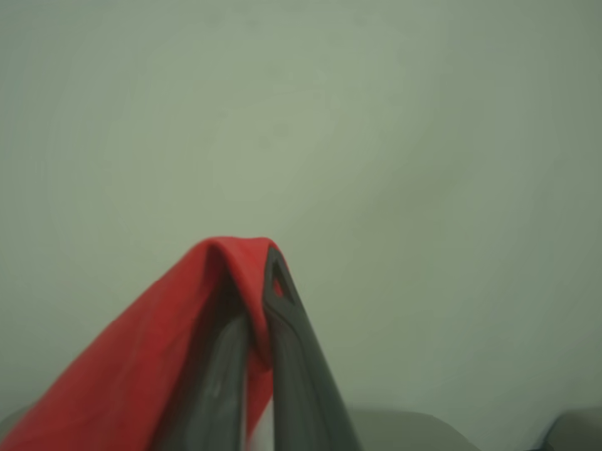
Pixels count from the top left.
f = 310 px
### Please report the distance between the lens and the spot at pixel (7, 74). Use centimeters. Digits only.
38.1

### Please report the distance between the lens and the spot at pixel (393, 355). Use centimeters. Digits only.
69.0

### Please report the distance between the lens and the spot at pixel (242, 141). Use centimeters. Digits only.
49.2

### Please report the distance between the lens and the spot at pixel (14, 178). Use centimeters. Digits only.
41.5

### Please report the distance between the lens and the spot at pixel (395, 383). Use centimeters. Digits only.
71.1

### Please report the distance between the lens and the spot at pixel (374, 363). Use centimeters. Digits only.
67.6

